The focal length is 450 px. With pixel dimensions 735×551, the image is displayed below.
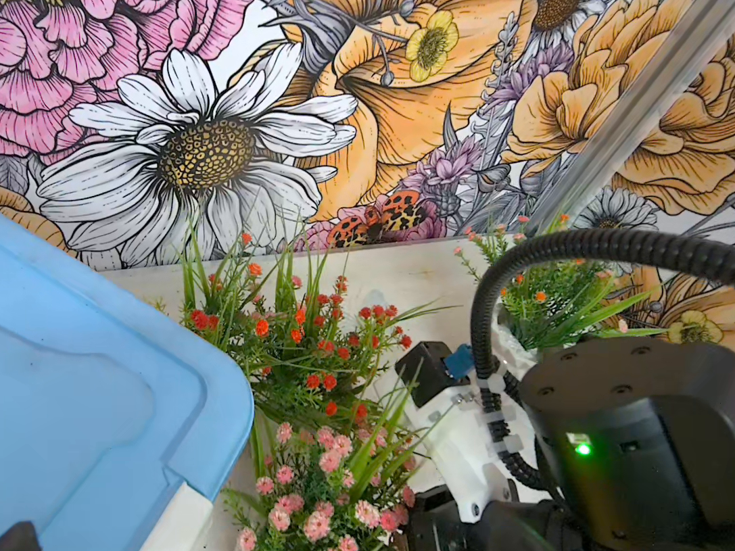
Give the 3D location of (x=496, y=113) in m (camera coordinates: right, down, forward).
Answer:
(0.151, -0.187, 0.619)

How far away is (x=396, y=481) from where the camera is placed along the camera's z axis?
0.27 metres

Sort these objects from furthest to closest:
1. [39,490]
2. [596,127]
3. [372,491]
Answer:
[596,127], [372,491], [39,490]

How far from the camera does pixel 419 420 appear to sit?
28.4 centimetres

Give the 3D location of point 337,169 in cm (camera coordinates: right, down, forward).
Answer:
(-4.2, -12.0, 56.2)

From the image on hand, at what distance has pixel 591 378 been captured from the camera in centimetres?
20.6

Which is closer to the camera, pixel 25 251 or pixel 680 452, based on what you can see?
pixel 680 452

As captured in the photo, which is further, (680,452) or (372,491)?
(372,491)

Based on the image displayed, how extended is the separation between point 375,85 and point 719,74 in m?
0.42

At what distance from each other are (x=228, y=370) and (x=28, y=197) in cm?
31.9

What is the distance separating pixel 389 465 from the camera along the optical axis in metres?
0.27

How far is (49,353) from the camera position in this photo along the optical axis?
0.22 metres

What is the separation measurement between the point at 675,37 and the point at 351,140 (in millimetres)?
413

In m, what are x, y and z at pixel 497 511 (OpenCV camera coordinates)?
(0.065, 0.117, 0.256)

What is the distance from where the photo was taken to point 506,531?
0.10 m

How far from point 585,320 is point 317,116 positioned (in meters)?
0.33

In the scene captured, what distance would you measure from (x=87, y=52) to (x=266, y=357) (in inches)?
11.11

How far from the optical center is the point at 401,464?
0.27m

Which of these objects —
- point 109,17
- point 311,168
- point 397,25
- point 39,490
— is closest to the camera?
point 39,490

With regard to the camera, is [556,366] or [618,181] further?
[618,181]

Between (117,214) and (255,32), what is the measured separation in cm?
22.7

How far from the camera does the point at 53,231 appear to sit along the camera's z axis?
0.43 m

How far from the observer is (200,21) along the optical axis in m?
0.37
